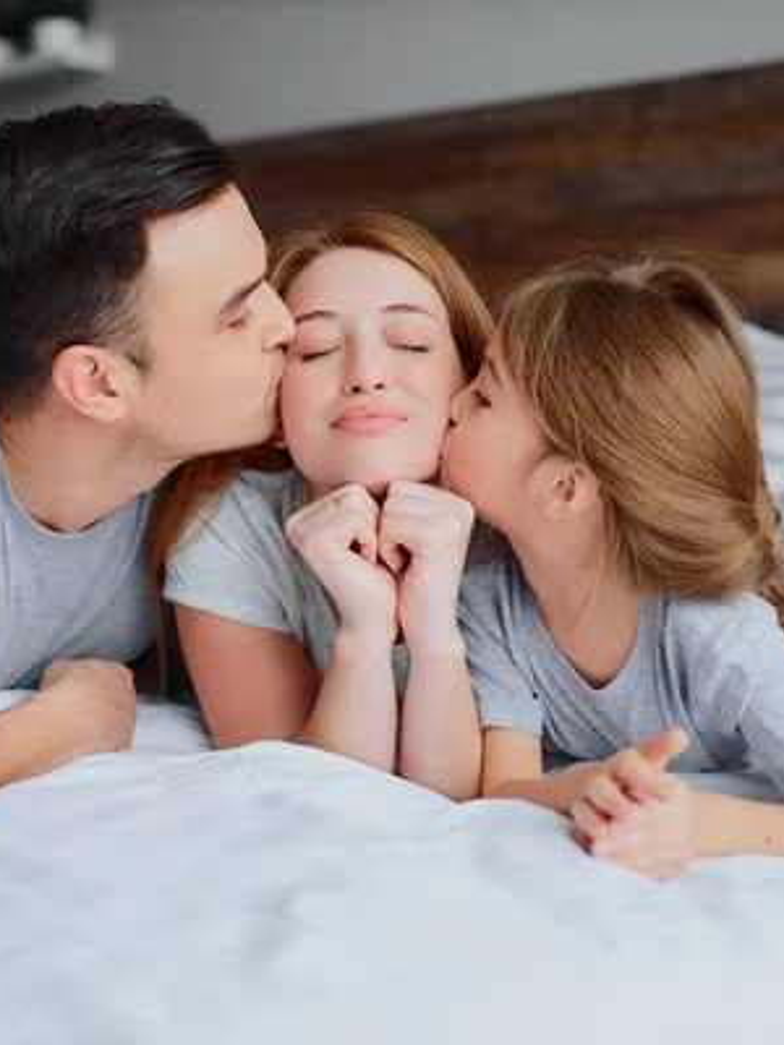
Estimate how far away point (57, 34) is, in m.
3.567
